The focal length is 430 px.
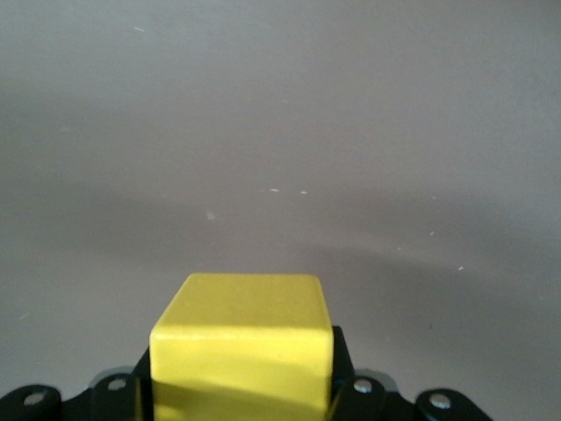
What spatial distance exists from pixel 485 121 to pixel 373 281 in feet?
0.460

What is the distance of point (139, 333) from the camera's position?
1.181 ft

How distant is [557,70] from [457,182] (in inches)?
3.78

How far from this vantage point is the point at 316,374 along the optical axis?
0.120 m

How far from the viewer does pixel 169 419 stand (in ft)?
0.393

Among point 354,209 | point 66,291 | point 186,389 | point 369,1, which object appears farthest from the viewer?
point 66,291

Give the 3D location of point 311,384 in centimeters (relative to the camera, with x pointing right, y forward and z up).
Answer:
(0.9, 12.0, -4.9)

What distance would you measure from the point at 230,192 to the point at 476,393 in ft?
0.825

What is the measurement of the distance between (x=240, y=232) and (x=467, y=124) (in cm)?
18.1

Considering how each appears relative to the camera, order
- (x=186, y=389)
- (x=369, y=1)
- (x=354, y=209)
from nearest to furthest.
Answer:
(x=186, y=389)
(x=369, y=1)
(x=354, y=209)

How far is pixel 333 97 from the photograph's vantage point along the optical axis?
0.294m

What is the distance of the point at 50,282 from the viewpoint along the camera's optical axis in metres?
0.357

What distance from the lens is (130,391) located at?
0.116 meters

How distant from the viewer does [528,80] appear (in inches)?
10.94

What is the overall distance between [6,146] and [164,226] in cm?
14.0

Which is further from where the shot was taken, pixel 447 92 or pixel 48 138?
pixel 48 138

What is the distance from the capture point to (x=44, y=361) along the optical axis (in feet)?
1.241

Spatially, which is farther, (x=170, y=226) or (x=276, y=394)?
(x=170, y=226)

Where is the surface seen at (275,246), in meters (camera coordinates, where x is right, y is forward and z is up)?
(-0.004, 0.327, -0.027)

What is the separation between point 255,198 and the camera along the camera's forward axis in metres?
0.319

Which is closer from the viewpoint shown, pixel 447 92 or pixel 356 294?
pixel 447 92

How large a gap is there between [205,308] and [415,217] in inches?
8.57

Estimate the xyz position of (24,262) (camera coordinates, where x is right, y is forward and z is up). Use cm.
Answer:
(-21.4, 35.5, -4.3)
